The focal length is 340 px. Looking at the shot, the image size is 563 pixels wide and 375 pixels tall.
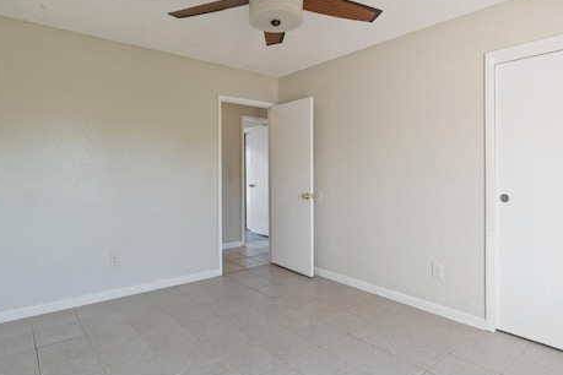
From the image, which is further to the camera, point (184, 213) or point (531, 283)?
point (184, 213)

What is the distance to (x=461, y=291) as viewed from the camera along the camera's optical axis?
9.09 ft

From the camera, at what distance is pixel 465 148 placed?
2.70 meters

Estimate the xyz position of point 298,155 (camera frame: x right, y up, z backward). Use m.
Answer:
(0.20, 0.38, -3.97)

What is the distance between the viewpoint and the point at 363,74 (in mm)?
3413

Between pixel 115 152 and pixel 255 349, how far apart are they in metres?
2.18

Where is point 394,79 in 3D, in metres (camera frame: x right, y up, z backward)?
(1.04, 1.01, -3.15)

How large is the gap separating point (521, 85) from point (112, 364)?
3.31 meters

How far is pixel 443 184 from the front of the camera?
9.34 ft

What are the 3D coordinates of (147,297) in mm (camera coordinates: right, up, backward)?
(-1274, -1040, -3311)

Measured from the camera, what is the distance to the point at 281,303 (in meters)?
3.16

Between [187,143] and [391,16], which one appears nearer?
[391,16]

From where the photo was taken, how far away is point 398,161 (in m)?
3.16

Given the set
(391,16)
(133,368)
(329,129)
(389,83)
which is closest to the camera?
(133,368)

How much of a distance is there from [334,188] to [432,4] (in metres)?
1.95

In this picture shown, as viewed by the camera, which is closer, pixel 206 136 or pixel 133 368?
pixel 133 368

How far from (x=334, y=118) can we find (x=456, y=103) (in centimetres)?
132

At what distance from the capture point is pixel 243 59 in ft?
12.2

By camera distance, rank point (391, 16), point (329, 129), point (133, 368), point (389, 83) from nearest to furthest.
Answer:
point (133, 368)
point (391, 16)
point (389, 83)
point (329, 129)

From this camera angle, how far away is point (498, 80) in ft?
8.25

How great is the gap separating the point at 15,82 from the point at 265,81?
8.48 ft

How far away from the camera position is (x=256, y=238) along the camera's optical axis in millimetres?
6294

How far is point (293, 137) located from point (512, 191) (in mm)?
2243
